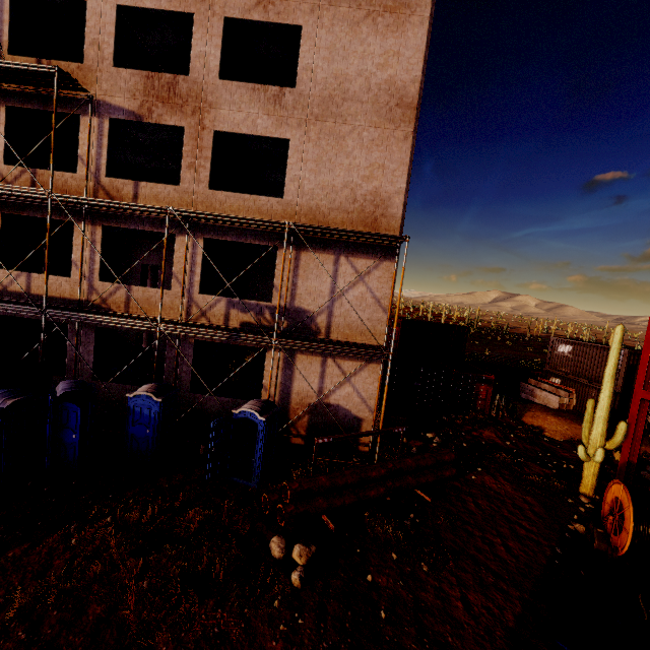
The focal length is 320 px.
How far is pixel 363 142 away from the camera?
12.2 meters

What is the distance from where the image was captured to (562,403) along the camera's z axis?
21953 mm

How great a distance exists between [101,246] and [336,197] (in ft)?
30.8

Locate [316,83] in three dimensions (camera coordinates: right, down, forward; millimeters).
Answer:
(-320, -8929, 12031)

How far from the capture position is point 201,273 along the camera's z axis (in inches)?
504

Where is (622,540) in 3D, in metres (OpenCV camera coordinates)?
(7.43, 5.40, 8.13)

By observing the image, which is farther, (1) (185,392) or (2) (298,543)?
(1) (185,392)

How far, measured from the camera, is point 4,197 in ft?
41.5

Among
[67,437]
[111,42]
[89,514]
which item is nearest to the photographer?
[89,514]

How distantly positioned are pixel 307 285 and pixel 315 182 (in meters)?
3.92

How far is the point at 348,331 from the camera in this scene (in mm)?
12750

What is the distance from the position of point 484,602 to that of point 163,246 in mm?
22215

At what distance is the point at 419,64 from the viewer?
468 inches

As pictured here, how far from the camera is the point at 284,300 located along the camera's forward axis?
12.5 metres

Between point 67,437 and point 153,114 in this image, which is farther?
point 153,114

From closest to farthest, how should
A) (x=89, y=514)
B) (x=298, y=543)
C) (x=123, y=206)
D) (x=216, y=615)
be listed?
(x=216, y=615) → (x=298, y=543) → (x=89, y=514) → (x=123, y=206)

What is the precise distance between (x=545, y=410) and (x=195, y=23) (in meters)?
27.2

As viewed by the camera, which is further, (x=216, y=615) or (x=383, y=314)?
(x=383, y=314)

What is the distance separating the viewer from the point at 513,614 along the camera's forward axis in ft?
22.1

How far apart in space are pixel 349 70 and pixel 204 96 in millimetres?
5488

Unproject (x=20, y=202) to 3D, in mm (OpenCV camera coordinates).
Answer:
(-11619, -4675, 12414)

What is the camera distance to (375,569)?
24.5ft

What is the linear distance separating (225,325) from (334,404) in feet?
17.5
